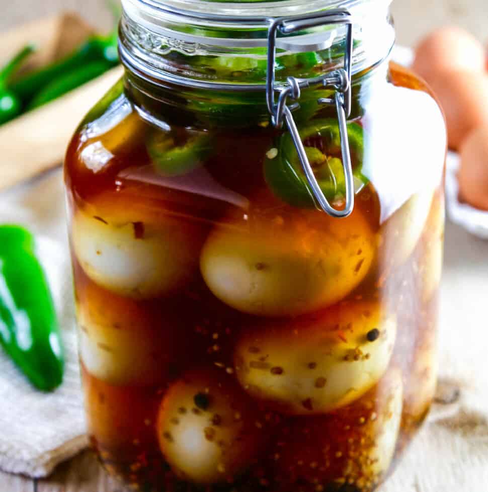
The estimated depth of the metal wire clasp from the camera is 14.4 inches.
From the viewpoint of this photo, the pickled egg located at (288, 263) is 15.1 inches away.
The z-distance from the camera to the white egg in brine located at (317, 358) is 15.8 inches.
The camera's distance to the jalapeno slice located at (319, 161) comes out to 15.1 inches.
